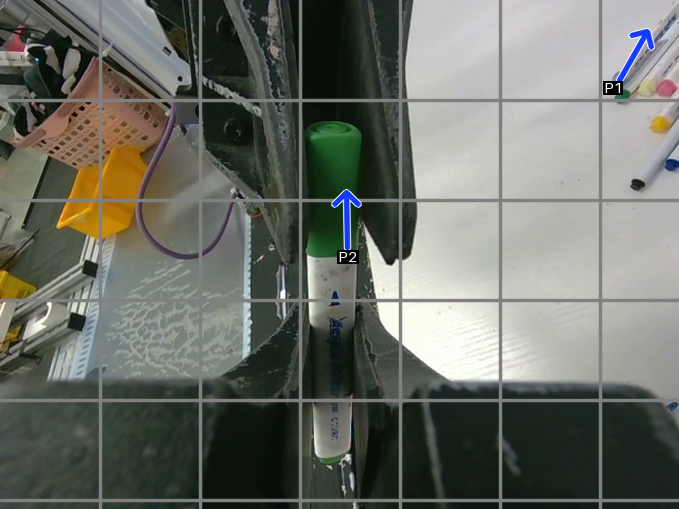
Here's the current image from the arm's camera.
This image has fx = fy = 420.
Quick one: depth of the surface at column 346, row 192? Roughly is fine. Approx. 9 cm.
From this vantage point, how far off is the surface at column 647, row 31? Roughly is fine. Approx. 37 cm.
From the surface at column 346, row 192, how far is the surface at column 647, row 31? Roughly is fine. Approx. 43 cm.
